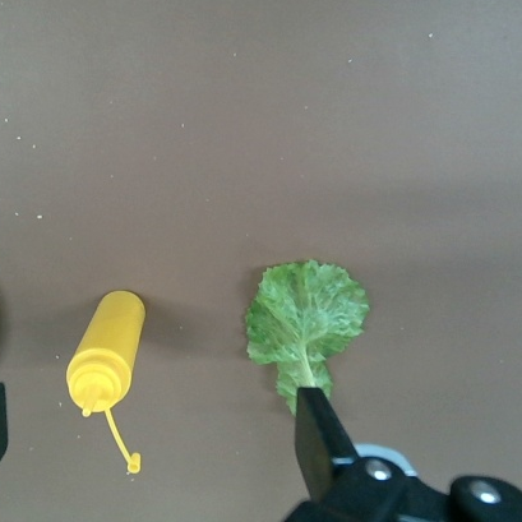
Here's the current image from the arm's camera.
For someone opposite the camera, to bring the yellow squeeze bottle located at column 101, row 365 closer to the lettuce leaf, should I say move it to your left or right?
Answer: left
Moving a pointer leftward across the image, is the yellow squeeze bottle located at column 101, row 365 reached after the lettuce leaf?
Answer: yes
